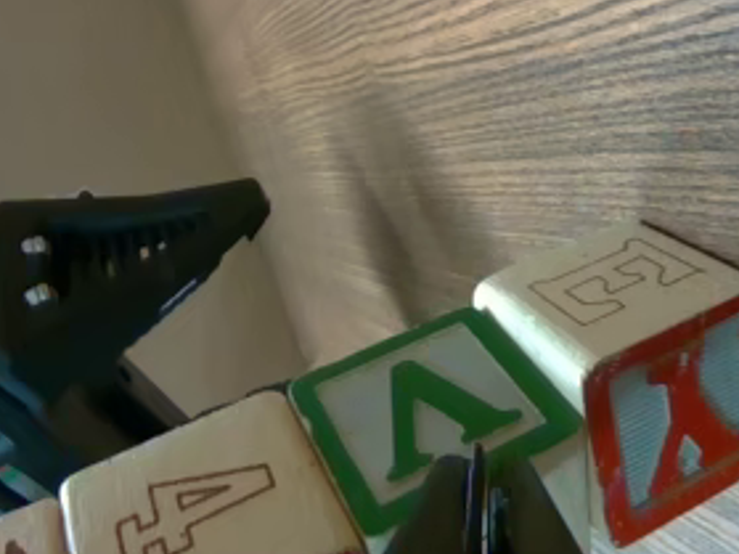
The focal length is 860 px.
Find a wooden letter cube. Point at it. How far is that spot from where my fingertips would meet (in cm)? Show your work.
Where the fingertips would meet: pixel (482, 494), depth ≈ 9.5 cm
Wooden letter cube: pixel (637, 316), depth ≈ 11.1 cm
Ahead = object depth - fingertip depth = 11.1 - 9.5 = 1.6 cm
Right of the fingertips ≈ 2.0 cm
Down from the fingertips ≈ -1.7 cm
Distance = √(ahead² + right² + down²) = √(1.6² + 2.0² + (-1.7)²) = 3.1 cm
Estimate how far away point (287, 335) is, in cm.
70.4
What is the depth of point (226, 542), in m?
0.097
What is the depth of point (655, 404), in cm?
10.9
